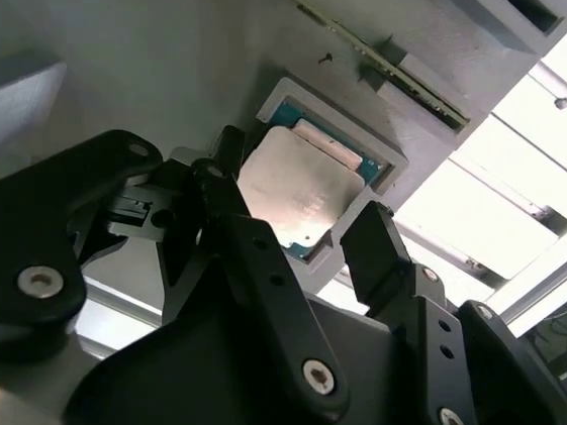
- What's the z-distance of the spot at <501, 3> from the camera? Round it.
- 11 cm.
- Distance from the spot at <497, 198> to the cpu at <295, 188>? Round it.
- 9 cm.
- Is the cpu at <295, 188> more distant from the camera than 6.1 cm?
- Yes.
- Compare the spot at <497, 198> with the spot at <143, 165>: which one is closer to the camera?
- The spot at <143, 165>.
